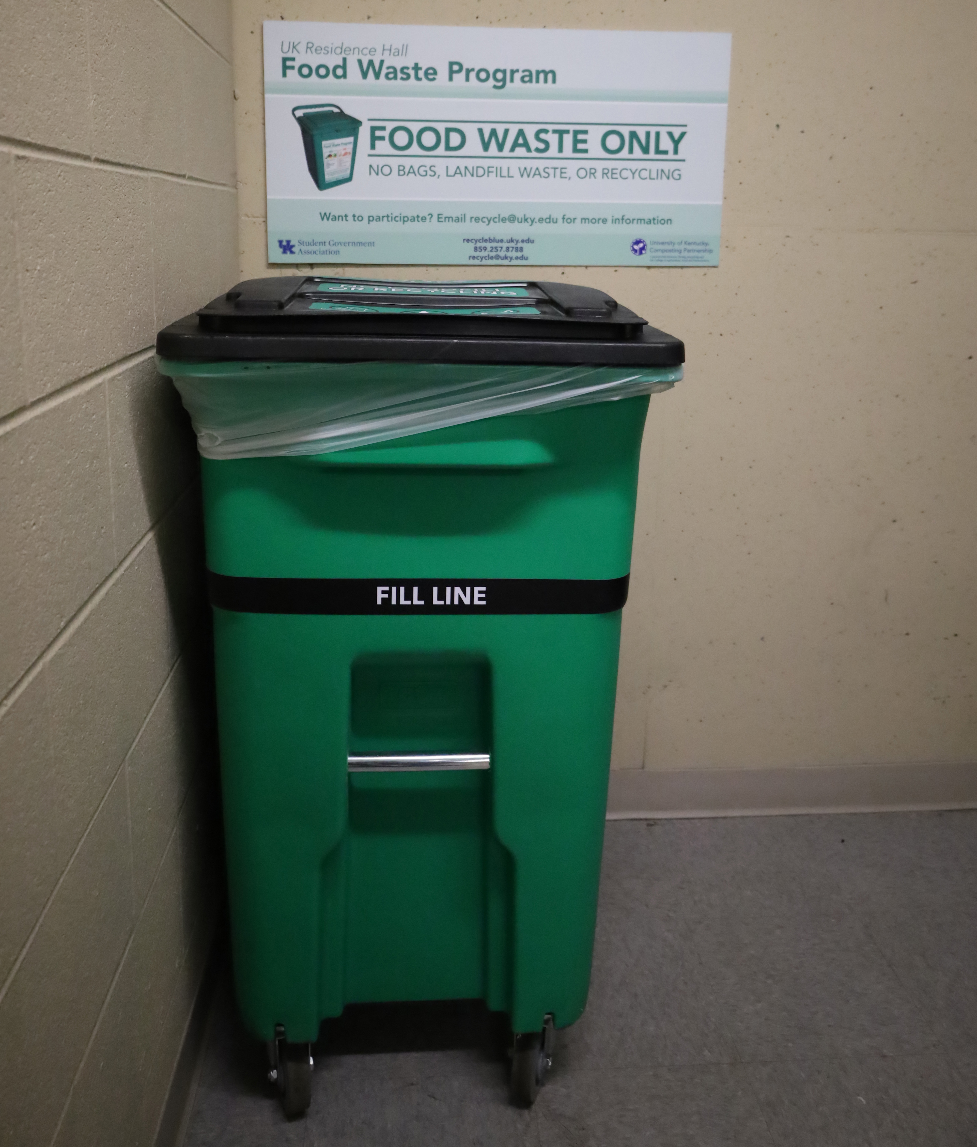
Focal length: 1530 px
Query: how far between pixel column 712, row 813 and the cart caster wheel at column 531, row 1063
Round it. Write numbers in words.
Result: eighty-six centimetres
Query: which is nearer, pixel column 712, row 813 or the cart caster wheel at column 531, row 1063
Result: the cart caster wheel at column 531, row 1063
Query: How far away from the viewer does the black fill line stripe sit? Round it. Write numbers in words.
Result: one hundred ninety centimetres
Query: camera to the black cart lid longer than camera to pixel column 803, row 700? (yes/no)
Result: no
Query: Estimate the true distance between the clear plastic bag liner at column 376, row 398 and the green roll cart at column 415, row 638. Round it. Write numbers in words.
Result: thirty-one centimetres
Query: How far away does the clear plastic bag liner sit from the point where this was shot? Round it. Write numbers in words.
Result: one hundred eighty-one centimetres
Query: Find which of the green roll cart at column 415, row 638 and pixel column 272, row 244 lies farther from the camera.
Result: pixel column 272, row 244
